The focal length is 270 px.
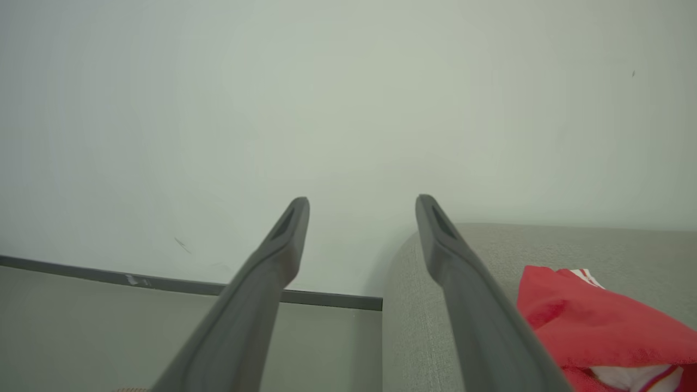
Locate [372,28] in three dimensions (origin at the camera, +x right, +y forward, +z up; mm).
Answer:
(35, 384, 240)

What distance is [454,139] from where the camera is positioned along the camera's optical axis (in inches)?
17.52

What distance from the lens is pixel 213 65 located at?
0.436 meters

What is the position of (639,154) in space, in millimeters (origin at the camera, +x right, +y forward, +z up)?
(473, 415, 65)

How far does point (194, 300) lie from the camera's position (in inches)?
27.65

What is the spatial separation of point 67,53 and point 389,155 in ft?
1.992

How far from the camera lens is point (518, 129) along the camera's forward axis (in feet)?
1.392

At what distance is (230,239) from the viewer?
0.618 meters

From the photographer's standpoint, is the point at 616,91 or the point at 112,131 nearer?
the point at 616,91

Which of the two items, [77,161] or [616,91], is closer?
[616,91]

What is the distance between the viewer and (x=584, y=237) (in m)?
0.394

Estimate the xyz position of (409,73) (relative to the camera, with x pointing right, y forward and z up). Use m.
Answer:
(0.092, 0.406, 0.183)

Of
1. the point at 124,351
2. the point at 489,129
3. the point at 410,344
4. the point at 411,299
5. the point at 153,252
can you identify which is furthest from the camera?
the point at 153,252

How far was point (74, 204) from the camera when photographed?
0.624 metres

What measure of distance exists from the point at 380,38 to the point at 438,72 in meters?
0.099

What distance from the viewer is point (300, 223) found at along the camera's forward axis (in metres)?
0.092

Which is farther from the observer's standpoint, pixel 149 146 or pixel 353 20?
pixel 149 146

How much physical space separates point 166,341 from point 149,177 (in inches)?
14.86

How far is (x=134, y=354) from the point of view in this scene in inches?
22.50

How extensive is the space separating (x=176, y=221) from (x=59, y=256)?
1.531 feet

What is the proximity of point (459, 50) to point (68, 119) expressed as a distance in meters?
0.740

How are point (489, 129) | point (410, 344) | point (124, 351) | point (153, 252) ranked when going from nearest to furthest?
point (410, 344) < point (489, 129) < point (124, 351) < point (153, 252)

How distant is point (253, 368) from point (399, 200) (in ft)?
1.539
